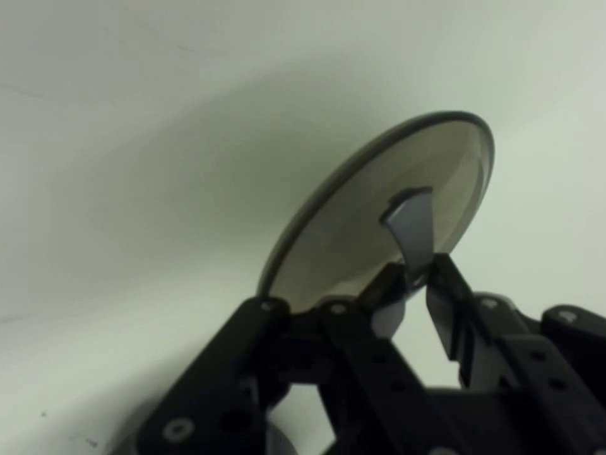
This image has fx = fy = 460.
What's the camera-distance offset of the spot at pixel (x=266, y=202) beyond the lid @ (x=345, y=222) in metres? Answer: 0.085 m.
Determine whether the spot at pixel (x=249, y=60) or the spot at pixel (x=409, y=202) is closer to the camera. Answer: The spot at pixel (x=409, y=202).
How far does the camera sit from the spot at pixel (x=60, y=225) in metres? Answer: 0.220 m.
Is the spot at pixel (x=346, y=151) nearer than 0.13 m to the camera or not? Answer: Nope.
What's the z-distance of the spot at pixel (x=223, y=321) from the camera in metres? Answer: 0.244 m.
